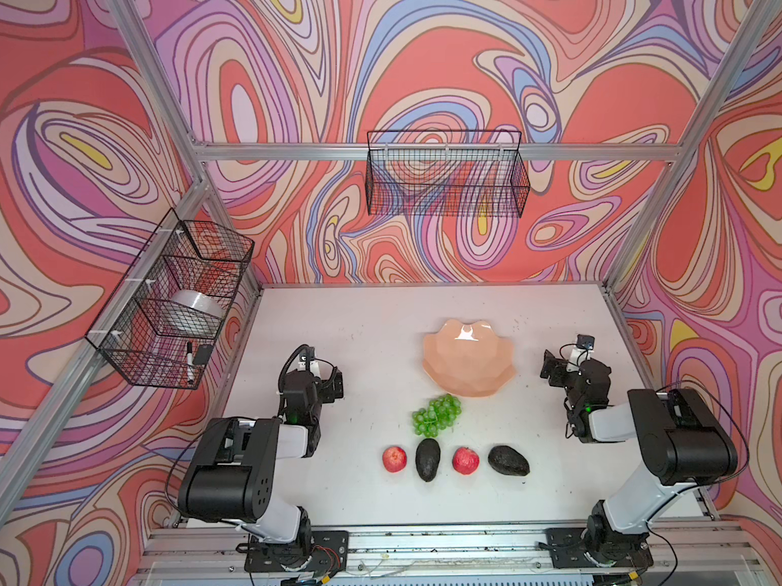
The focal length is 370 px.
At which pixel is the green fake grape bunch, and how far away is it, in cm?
(441, 412), 89.1 cm
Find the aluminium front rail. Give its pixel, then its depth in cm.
(370, 551), 75.9 cm
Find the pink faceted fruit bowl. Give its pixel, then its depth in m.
(470, 359), 1.040 m
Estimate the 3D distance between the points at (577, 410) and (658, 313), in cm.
48.1
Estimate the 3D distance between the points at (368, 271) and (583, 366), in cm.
74.0
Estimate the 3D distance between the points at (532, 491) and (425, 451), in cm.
25.4
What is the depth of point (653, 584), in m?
0.691
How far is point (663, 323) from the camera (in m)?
1.025
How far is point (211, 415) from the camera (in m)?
0.984
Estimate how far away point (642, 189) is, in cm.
103.5
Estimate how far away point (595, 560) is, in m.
0.727
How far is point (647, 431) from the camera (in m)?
0.522
